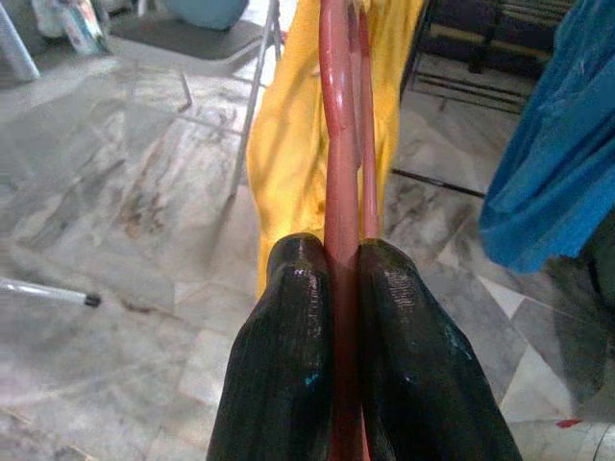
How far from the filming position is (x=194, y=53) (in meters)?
0.96

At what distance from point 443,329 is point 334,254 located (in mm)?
31

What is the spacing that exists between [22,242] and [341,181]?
3.868 ft

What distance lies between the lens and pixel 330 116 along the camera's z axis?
103mm

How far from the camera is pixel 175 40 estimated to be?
3.285 feet

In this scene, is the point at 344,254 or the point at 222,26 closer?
the point at 344,254

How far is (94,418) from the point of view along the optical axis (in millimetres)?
755

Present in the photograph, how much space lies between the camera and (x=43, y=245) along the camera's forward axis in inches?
39.40

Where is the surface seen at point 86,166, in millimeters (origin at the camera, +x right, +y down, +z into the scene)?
(-706, -196, 1211)

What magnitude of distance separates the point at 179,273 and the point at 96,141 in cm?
64.1

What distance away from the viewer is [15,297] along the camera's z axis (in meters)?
0.90

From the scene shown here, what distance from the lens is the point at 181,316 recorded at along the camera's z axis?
0.91 meters

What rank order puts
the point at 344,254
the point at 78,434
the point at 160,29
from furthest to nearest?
the point at 160,29 > the point at 78,434 > the point at 344,254

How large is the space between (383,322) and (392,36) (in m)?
0.14

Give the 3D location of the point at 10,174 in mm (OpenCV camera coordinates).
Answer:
(-902, -165, 1159)

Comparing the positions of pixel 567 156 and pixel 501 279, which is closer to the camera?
pixel 567 156

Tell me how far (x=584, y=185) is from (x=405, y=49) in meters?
0.71

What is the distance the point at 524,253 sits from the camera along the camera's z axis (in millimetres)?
880

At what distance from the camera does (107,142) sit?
1301 millimetres

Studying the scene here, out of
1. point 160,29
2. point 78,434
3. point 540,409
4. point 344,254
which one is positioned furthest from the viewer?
point 160,29

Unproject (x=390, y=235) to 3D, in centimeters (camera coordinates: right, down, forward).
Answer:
(23.1, 1.8, 116.7)

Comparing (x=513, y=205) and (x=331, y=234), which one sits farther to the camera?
(x=513, y=205)

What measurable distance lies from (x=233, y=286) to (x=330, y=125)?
35.89 inches
